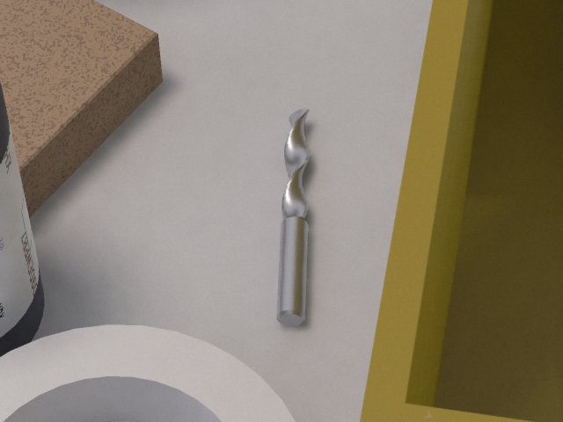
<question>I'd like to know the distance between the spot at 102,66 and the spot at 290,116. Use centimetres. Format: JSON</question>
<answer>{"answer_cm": 6.3}</answer>
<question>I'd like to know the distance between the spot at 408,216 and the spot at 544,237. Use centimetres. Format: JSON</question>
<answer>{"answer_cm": 27.3}</answer>
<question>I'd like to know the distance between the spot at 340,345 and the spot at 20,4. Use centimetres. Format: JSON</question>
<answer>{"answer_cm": 15.7}</answer>
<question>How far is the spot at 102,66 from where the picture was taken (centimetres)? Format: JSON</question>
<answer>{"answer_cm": 57.1}</answer>
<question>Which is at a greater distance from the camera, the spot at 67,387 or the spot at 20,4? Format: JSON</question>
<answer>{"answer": "spot at 20,4"}</answer>
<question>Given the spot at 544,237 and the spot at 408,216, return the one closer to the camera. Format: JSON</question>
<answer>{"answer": "spot at 408,216"}</answer>
